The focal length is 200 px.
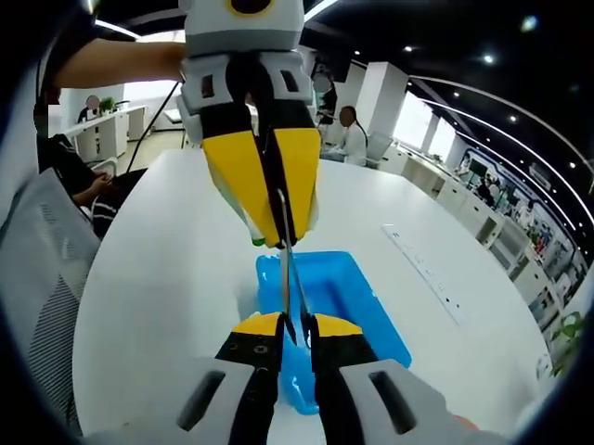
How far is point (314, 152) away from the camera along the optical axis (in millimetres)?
79

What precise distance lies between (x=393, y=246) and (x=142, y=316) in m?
0.451

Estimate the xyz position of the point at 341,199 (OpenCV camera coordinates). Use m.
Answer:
(0.112, -0.070, 0.502)

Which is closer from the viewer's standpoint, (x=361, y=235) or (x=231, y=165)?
(x=231, y=165)

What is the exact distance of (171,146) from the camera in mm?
2586

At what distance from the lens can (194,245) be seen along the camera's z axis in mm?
263

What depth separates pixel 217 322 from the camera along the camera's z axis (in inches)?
7.24

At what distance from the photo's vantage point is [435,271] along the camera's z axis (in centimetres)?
35.0

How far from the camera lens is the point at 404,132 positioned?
13.169 ft

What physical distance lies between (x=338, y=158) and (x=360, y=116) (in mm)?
2324

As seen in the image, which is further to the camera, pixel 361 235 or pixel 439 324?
pixel 361 235

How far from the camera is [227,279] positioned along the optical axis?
23.4cm

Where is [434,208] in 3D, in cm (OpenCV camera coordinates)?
(60.5, -8.2, 71.7)

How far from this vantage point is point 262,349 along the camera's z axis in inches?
2.71

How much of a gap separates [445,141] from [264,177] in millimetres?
6429

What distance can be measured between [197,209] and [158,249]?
0.118 metres

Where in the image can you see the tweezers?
[285, 260]

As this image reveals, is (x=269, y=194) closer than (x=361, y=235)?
Yes
